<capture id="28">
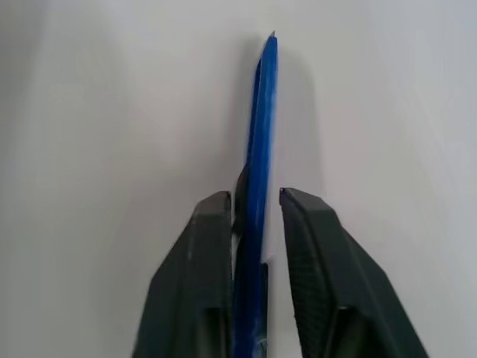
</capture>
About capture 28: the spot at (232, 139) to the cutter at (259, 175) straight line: 0.02 metres
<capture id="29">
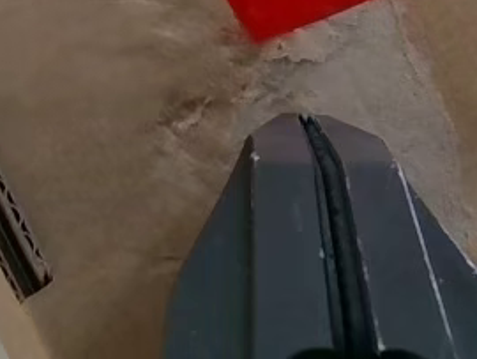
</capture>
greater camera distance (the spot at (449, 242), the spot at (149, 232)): the spot at (149, 232)
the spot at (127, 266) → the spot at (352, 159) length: 0.03 metres
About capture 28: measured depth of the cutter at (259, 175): 0.10 metres
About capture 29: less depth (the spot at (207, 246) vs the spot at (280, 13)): the spot at (207, 246)
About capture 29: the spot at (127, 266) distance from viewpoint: 0.09 metres
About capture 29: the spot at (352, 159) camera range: 0.08 metres
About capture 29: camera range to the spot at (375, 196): 0.07 metres
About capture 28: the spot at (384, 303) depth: 0.06 metres
